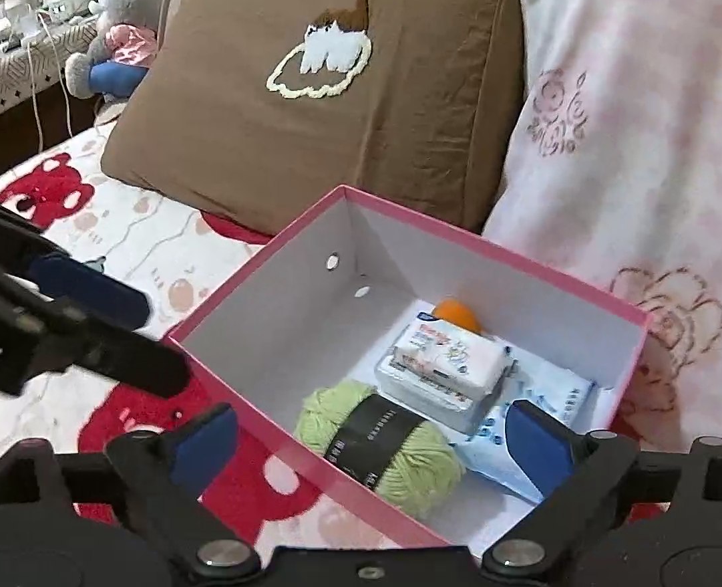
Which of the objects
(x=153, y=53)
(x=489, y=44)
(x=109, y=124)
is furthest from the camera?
(x=153, y=53)

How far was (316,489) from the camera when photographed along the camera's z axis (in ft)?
1.170

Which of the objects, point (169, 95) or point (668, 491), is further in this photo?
point (169, 95)

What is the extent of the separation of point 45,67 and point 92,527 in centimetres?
143.6

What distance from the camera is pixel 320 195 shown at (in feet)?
1.572

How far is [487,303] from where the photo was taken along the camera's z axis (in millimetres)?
403

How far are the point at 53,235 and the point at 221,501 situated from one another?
0.503 m

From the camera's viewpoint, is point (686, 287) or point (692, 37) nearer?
point (692, 37)

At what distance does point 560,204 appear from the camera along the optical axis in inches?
13.42

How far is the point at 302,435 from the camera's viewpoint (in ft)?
1.068

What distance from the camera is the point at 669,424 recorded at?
0.314 metres

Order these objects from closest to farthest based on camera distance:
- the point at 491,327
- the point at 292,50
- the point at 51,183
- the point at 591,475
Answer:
the point at 591,475, the point at 491,327, the point at 292,50, the point at 51,183

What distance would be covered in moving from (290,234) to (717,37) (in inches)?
13.66

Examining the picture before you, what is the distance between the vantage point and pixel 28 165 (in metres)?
0.774

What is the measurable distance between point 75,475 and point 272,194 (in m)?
0.466

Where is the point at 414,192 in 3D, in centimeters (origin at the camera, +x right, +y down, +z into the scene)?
(4.7, -8.8, 42.8)

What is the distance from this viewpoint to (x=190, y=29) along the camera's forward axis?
0.649 meters

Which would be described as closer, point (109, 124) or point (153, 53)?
point (109, 124)

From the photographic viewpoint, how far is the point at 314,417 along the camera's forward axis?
32.8 centimetres

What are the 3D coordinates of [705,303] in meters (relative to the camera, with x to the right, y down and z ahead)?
(0.233, 0.006, 0.278)

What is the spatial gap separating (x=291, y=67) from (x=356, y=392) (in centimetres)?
36.0

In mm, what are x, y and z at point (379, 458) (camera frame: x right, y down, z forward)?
(12, 104, 302)

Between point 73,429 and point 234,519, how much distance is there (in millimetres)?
193
